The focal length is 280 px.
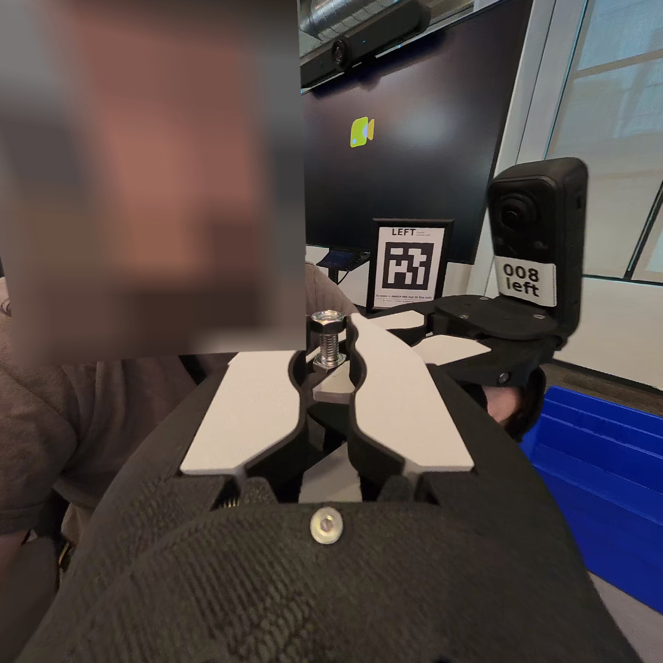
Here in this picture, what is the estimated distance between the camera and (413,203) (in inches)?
57.06

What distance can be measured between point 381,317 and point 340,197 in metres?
1.802

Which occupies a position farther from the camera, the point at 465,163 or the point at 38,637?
the point at 465,163

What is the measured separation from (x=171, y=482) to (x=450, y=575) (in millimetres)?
57

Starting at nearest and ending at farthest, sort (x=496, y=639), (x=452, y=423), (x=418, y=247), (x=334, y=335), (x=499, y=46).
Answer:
(x=496, y=639), (x=452, y=423), (x=334, y=335), (x=418, y=247), (x=499, y=46)

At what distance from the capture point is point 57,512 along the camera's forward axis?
468 mm

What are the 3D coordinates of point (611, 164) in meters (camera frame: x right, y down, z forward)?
(1.989, -1.183, 1.975)

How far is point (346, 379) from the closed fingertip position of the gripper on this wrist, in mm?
32

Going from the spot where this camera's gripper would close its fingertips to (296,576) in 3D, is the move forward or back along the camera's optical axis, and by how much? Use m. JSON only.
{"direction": "back", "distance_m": 0.101}

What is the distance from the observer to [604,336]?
214.1cm

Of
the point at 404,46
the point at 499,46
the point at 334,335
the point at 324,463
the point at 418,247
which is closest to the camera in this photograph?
the point at 334,335

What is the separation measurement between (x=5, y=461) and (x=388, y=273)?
0.890 meters

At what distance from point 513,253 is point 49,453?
36.8 centimetres

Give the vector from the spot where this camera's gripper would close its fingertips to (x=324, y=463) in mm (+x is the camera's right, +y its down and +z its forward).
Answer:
(-9, 198, 260)

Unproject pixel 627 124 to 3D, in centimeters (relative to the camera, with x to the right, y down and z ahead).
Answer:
(200.9, -140.3, 188.5)

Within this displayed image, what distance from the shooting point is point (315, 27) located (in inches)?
97.91

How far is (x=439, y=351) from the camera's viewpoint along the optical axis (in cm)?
14.6

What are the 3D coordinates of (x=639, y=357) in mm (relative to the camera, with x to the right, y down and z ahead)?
(2251, 188, 2032)

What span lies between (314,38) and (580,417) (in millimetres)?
3737

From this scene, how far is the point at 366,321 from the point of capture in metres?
0.119

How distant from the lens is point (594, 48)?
1.912 meters

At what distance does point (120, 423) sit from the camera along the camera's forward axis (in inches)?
10.81

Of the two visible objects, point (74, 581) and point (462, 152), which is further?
point (462, 152)

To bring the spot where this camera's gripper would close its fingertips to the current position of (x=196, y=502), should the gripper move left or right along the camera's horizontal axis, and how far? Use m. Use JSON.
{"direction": "left", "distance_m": 0.027}

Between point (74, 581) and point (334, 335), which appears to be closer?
point (74, 581)

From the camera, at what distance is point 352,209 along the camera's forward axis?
1.738 metres

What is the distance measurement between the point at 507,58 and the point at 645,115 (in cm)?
163.6
